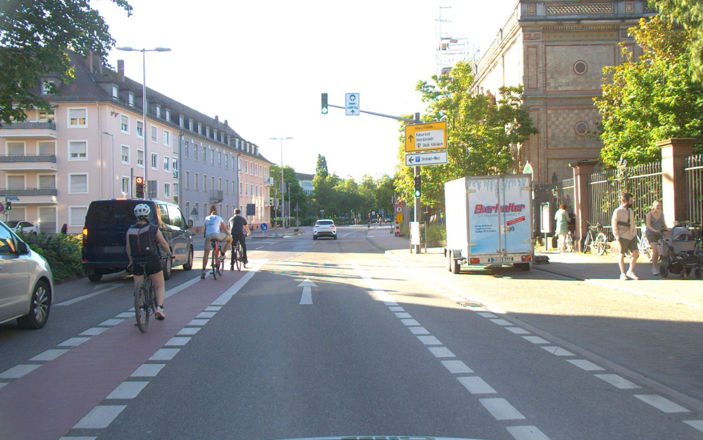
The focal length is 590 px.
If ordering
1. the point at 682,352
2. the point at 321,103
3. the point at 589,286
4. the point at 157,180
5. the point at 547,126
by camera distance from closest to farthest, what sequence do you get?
the point at 682,352
the point at 589,286
the point at 321,103
the point at 547,126
the point at 157,180

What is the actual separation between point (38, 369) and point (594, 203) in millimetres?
18656

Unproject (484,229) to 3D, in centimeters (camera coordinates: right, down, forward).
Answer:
(335, 32, 1562)

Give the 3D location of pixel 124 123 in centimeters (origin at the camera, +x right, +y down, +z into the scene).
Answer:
(-2116, -806, 5375)

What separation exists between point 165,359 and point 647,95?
1908 cm

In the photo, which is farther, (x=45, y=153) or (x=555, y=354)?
(x=45, y=153)

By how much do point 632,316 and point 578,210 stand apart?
1282cm

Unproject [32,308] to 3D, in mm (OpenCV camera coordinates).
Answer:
(-4374, 1174, 7956)

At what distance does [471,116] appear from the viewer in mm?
27143

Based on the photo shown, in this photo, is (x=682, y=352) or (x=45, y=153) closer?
(x=682, y=352)

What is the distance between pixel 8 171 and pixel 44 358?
50.0 m

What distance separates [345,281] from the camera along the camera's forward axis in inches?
603

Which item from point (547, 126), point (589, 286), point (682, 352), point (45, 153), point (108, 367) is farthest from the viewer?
point (45, 153)

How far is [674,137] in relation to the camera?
59.5ft

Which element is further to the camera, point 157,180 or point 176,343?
point 157,180

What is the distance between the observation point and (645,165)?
61.8ft

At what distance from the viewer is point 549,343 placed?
7.72 metres

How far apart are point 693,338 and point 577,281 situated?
6440 millimetres

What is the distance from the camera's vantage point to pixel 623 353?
7028 mm

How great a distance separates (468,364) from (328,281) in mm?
9103

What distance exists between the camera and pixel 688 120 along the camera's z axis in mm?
20844

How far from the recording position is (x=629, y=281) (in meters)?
13.3

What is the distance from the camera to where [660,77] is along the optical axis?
67.8ft
